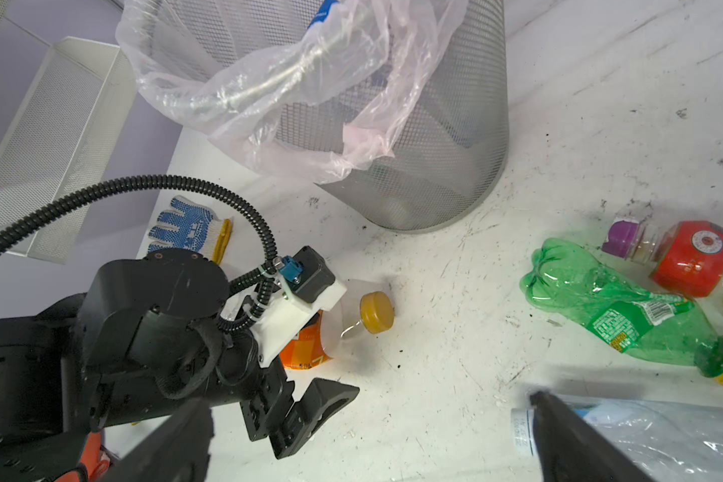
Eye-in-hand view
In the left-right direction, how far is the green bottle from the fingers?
right 21.4cm
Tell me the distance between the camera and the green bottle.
24.8cm
